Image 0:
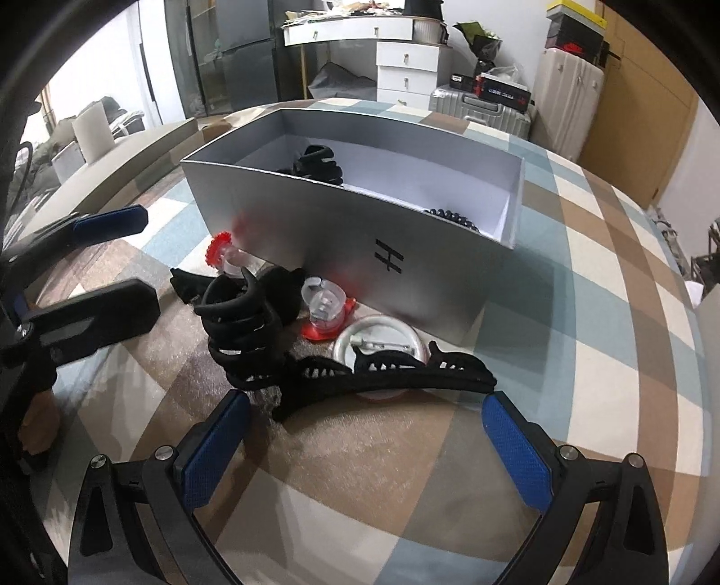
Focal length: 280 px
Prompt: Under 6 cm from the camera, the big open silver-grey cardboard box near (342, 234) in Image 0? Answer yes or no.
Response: no

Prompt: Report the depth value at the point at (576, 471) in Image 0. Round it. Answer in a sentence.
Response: Its depth is about 5 cm.

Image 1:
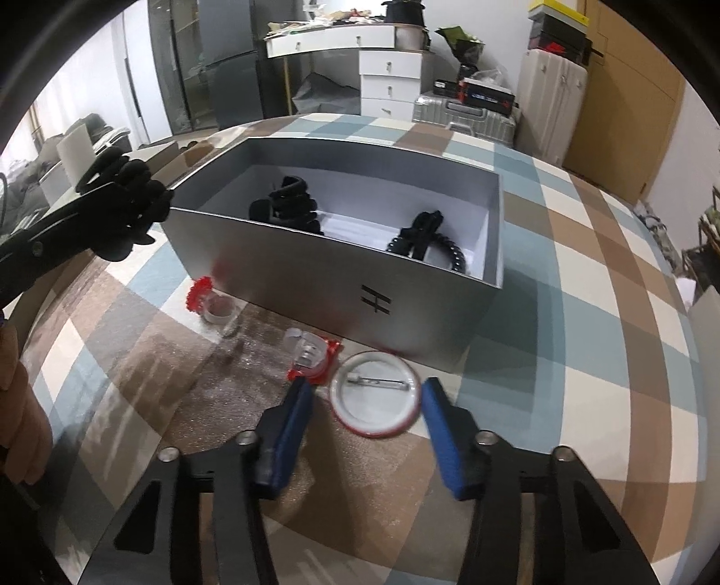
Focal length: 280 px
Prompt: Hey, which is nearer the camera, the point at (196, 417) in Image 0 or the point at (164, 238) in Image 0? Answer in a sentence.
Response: It's the point at (196, 417) in Image 0.

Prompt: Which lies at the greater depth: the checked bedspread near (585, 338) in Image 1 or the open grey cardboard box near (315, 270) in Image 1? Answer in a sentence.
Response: The checked bedspread lies farther out.

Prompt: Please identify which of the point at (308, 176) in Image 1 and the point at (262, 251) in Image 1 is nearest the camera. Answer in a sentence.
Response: It looks like the point at (262, 251) in Image 1 is nearer.

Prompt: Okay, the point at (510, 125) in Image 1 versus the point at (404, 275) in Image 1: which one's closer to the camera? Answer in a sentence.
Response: The nearer one is the point at (404, 275) in Image 1.

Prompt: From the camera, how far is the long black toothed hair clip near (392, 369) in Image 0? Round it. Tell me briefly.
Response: Close to 11 cm.

